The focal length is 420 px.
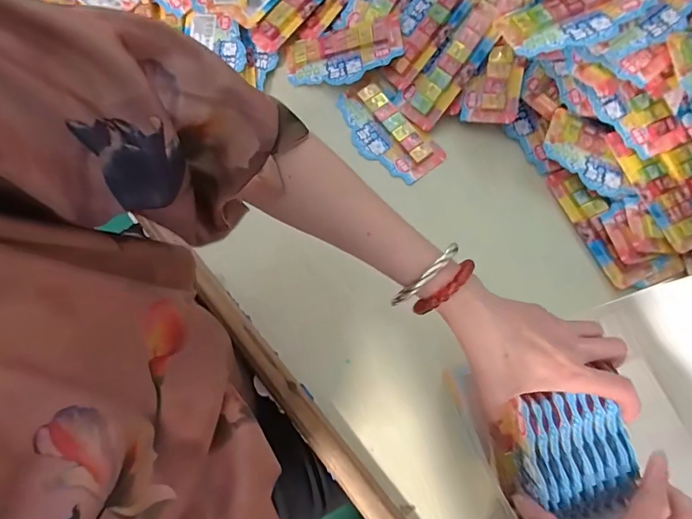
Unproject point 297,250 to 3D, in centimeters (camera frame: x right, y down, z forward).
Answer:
(-5.8, -1.1, 51.6)

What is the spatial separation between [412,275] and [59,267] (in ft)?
0.639

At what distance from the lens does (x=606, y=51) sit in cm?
42.1

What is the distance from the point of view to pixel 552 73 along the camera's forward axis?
490 millimetres

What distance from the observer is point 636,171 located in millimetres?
451

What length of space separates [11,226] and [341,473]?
35.4 cm

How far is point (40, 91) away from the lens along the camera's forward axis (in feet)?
0.564

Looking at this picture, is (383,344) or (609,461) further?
(383,344)

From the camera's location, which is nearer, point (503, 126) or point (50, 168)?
point (50, 168)

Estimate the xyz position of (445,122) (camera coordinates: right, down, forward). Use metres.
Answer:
(0.119, -0.163, 0.505)

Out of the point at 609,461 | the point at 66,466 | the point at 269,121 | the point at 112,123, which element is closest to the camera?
the point at 66,466

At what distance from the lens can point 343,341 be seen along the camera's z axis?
20.01 inches

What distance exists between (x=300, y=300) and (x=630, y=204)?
383mm

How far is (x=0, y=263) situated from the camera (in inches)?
6.73

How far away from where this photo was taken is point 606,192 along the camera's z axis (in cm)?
46.0

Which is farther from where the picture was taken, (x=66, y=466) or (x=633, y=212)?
(x=633, y=212)

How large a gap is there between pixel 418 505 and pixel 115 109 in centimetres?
42.3

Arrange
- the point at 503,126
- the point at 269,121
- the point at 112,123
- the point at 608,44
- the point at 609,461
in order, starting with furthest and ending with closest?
the point at 503,126, the point at 608,44, the point at 609,461, the point at 269,121, the point at 112,123

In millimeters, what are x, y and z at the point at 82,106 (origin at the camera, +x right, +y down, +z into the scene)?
(-112, -65, 182)

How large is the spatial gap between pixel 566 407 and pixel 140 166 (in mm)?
328

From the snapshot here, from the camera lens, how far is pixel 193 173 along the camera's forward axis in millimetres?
268

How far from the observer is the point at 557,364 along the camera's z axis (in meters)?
0.294

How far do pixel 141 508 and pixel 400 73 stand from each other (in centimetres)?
48.5
